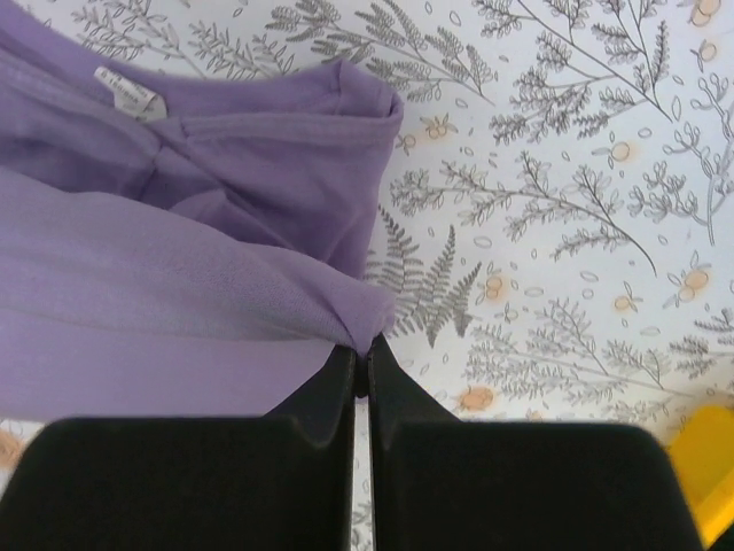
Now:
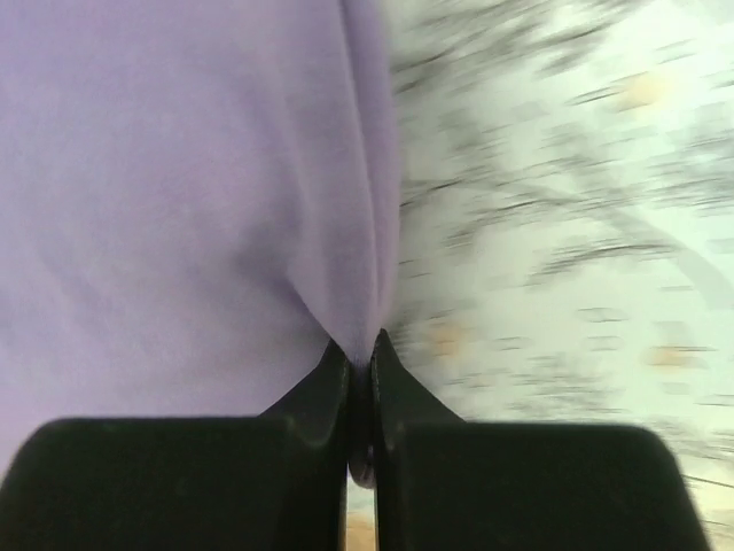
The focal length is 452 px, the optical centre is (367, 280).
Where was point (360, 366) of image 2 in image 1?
on the gripper
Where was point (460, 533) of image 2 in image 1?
on the gripper
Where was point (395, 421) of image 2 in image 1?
on the gripper
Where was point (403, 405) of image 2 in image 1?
on the gripper
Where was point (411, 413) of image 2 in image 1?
on the gripper
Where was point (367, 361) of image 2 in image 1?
on the gripper
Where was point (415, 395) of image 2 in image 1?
on the gripper
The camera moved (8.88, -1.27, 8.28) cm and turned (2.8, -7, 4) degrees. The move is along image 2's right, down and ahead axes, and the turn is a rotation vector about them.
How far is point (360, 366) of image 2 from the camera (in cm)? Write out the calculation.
Same point in image 1: it moves with the camera, so can't triangulate
Depth by eye ≈ 10.9 cm
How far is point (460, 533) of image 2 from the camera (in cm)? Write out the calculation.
Same point in image 1: it moves with the camera, so can't triangulate
Depth by eye ≈ 2.9 cm
